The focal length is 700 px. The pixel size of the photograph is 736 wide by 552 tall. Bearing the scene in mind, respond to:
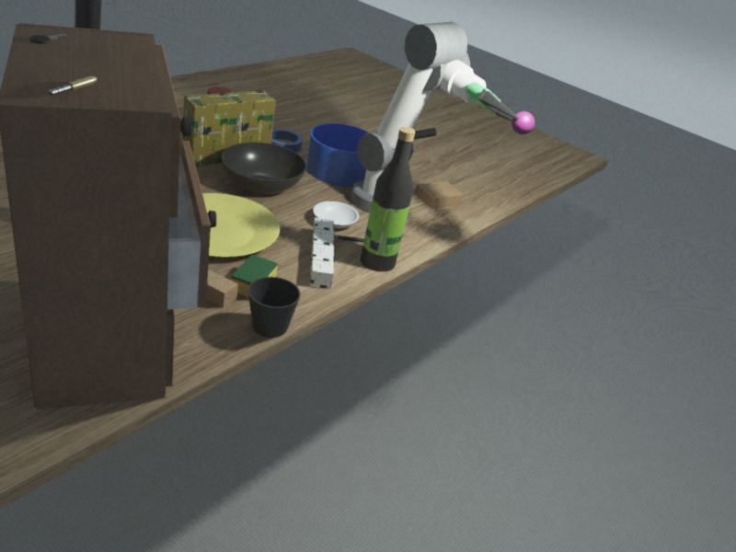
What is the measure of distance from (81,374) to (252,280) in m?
0.38

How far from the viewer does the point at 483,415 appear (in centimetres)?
231.3

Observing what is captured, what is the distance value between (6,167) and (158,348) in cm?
32.8

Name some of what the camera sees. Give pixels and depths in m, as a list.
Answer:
- bottle (389,208): 1.372 m
- key (45,39): 0.923 m
- box (322,254): 1.403 m

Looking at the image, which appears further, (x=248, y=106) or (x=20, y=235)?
(x=248, y=106)

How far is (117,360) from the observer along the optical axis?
996 millimetres

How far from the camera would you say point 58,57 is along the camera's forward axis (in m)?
0.89

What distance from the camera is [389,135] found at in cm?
156.0

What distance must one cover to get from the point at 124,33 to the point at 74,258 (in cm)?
35.0

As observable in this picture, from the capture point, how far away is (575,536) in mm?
1974

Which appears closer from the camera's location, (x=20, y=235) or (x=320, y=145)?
(x=20, y=235)

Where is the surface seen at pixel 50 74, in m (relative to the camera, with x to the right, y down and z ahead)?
(-0.381, -0.241, 0.839)

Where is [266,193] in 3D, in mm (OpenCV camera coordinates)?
(-234, -190, 1614)

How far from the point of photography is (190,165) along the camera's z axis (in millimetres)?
1058

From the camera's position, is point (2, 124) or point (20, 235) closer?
point (2, 124)

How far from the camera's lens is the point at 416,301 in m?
2.78

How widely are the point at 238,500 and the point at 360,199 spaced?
877mm

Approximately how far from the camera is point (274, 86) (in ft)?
7.30
